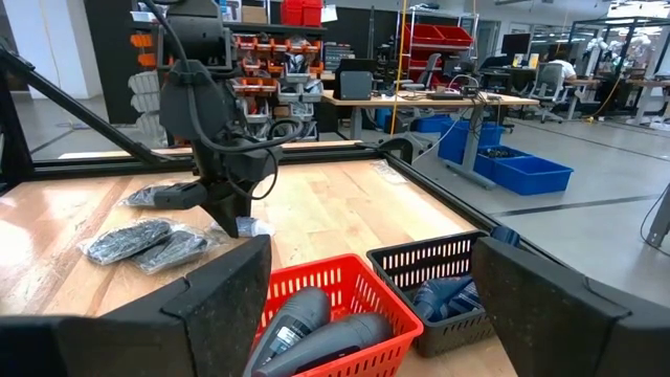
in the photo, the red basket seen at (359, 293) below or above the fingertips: Below.
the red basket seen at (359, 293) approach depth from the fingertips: 0.166 meters.
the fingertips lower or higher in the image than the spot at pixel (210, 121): Lower.
